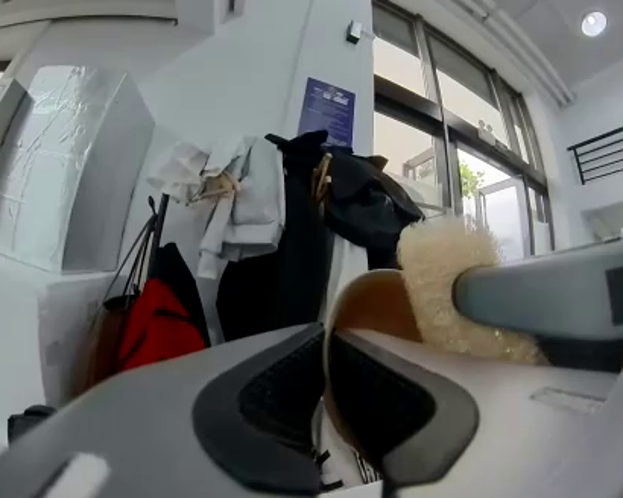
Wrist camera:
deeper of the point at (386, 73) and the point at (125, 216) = The point at (386, 73).
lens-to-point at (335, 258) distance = 0.633 meters.
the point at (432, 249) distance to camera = 0.107 meters.
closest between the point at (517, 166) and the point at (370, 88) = The point at (370, 88).
